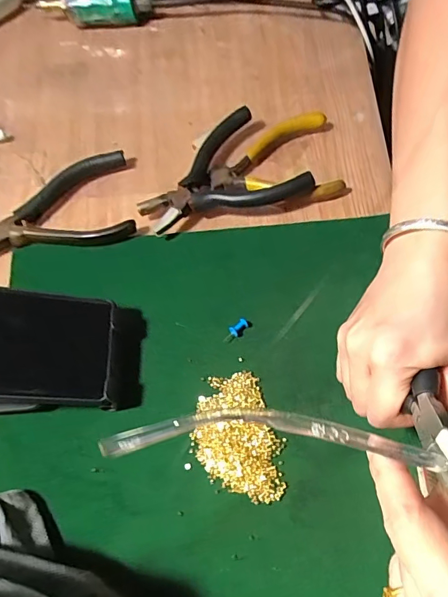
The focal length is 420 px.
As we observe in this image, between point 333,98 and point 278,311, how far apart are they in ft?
0.698

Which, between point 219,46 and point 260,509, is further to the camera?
point 219,46

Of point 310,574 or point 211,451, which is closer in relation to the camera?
point 310,574

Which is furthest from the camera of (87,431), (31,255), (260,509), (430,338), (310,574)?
(31,255)

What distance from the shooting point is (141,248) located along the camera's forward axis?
0.367 metres

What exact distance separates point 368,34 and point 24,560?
1.748ft

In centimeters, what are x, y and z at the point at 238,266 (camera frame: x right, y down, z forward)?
(1.6, -1.9, 34.3)

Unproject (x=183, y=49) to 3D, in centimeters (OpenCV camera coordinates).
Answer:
(-2.4, -21.3, 48.1)

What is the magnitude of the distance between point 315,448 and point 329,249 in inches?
6.14

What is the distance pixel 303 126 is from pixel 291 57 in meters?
0.096

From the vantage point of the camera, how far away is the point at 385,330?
202 millimetres

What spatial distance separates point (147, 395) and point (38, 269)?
0.142 m

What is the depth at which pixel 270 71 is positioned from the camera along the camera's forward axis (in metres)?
0.453

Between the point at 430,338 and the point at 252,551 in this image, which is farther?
the point at 252,551

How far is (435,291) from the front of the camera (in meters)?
0.204

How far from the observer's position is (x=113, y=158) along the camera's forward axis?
40.9cm

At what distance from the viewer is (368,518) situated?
224 mm

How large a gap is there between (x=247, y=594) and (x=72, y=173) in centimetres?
34.5

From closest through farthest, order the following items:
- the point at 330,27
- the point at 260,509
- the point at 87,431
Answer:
the point at 260,509 < the point at 87,431 < the point at 330,27

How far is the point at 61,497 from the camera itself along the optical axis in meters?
0.274

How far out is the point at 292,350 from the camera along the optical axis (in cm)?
30.1

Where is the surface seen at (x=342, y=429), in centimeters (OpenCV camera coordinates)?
(4.7, 5.1, 15.2)

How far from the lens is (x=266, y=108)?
0.425 metres
